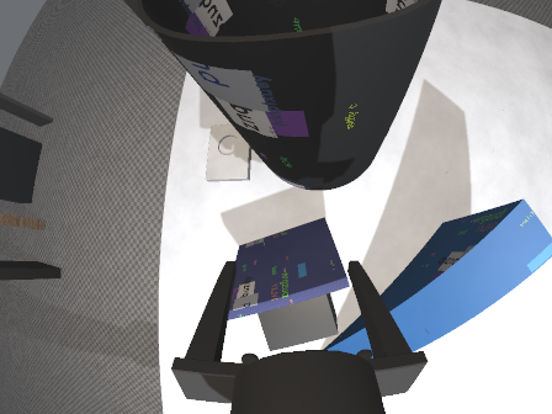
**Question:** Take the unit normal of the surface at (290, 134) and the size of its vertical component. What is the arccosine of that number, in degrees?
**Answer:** 90

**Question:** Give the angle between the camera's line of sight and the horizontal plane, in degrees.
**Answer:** 76

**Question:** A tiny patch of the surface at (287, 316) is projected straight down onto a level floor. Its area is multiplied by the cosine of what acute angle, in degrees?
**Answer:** 0

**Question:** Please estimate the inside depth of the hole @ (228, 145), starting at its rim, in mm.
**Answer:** 3

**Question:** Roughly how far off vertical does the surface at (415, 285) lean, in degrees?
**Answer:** 1

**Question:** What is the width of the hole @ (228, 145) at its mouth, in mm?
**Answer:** 23

